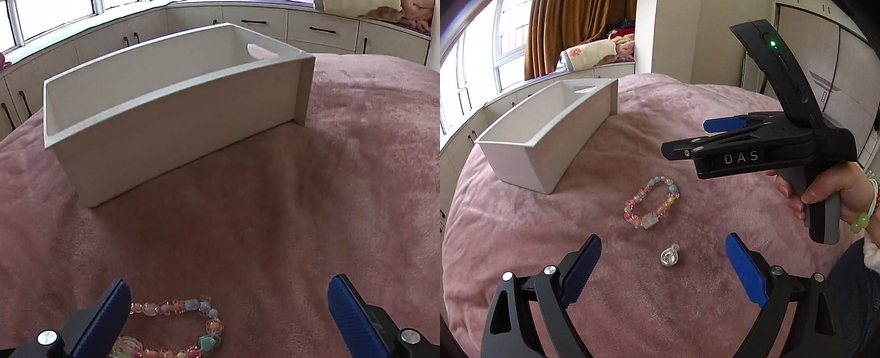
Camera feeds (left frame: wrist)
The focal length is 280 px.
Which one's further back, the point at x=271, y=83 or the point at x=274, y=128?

The point at x=274, y=128.

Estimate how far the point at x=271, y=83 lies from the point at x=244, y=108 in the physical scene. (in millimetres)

Approximately 42 mm.

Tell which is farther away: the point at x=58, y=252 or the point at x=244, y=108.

The point at x=244, y=108.

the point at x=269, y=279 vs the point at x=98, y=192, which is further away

The point at x=98, y=192.

